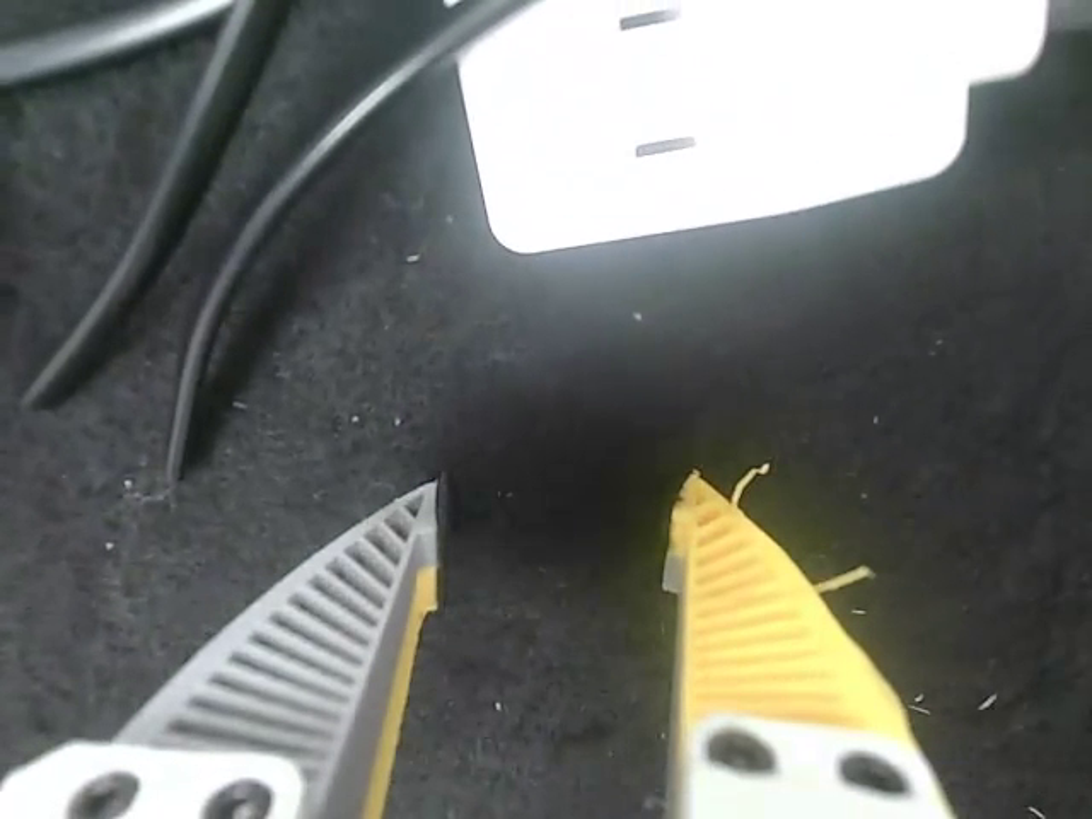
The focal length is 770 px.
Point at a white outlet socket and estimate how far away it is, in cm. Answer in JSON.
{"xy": [734, 111], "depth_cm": 7.8}
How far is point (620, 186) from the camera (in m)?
0.082
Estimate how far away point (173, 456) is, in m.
0.115
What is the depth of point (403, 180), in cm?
10.2
